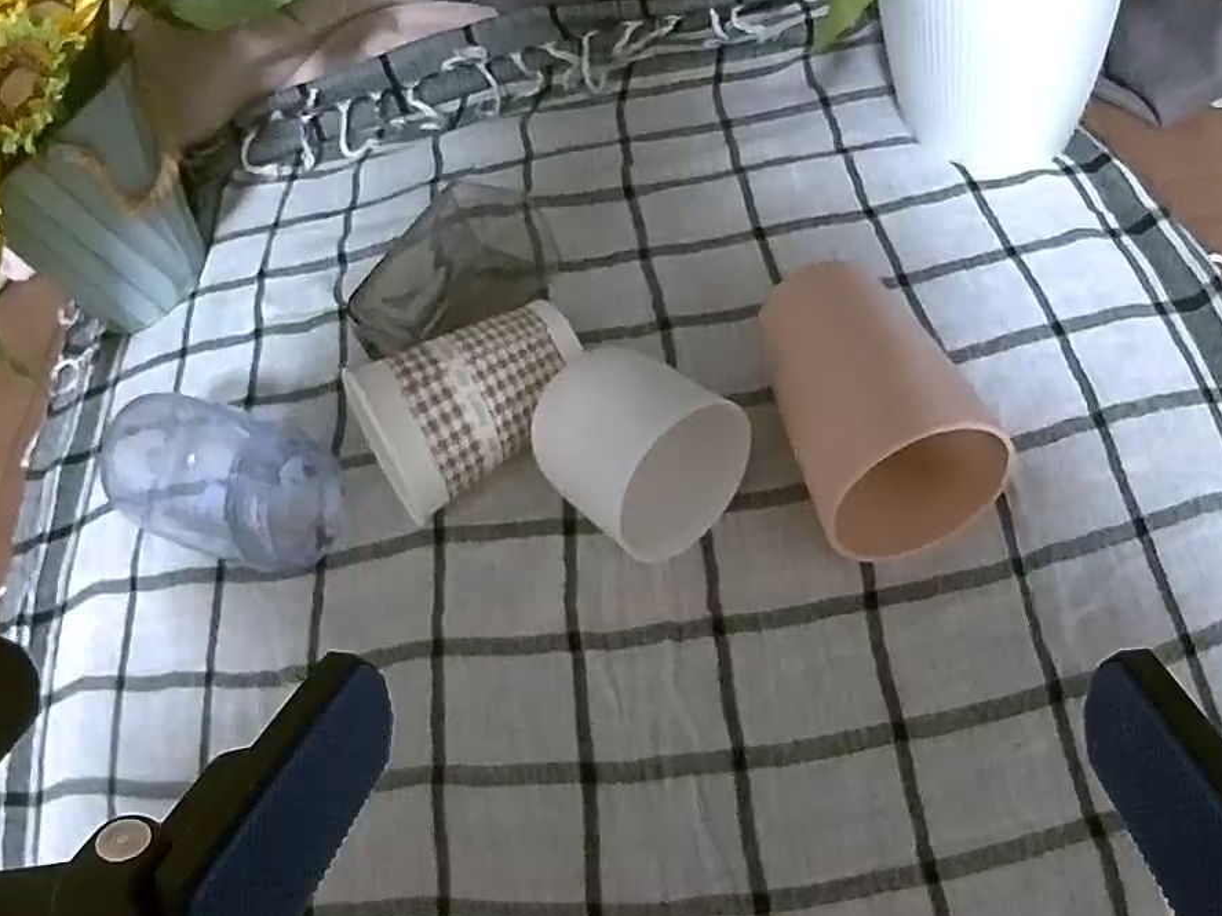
[request] If this photo were turned upside down, would the white cup at <650, 453> show up to the left or right of the frosted cup at <896, 441>?
[reply] Right
[request] If the frosted cup at <896, 441> tows the white cup at <650, 453> behind it, which way is the pair heading in the image, left or right?
[reply] Right
